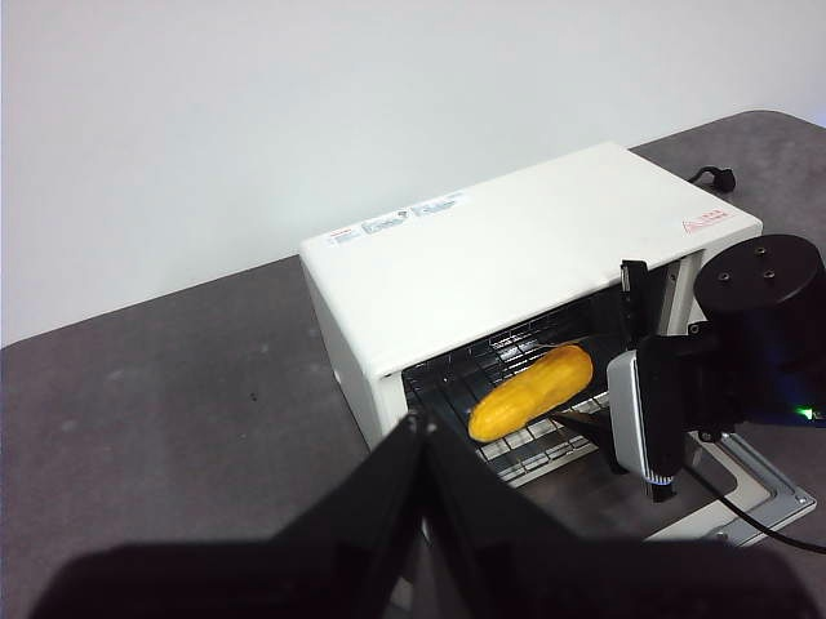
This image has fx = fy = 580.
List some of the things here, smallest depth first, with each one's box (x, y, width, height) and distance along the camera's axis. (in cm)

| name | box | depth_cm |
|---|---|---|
| white toaster oven | [299, 143, 515, 399] | 45.5 |
| black power plug | [688, 166, 48, 27] | 87.9 |

